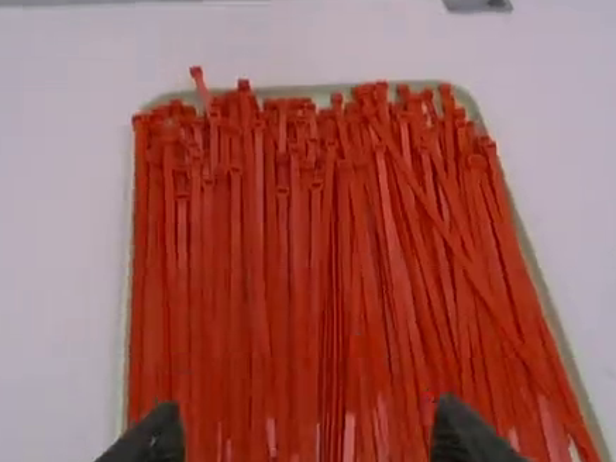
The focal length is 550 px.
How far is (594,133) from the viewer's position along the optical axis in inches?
17.29

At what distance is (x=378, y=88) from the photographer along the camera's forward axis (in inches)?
16.77

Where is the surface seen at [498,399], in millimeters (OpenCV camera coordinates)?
(108, 96, 313)

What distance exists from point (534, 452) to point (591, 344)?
0.08m

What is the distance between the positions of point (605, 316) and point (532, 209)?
0.09 meters

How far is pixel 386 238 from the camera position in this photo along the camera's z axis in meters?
0.36

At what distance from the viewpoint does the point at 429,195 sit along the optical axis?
380mm

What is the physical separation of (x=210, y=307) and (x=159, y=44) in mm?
252

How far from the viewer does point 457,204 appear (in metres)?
0.38

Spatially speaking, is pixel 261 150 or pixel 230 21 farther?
pixel 230 21

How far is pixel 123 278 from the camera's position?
34.3 centimetres

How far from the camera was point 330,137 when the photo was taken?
1.325 feet

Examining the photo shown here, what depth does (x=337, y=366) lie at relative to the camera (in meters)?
0.32

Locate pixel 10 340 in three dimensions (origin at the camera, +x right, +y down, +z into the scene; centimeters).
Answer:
(-17.4, 6.4, 31.9)

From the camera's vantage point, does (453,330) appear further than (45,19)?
No

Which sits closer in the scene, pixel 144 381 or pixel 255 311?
pixel 144 381

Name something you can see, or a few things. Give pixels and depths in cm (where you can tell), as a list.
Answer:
- cable ties [320,307]
- tray [543,293]: 35.2 cm

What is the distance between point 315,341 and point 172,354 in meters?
0.08
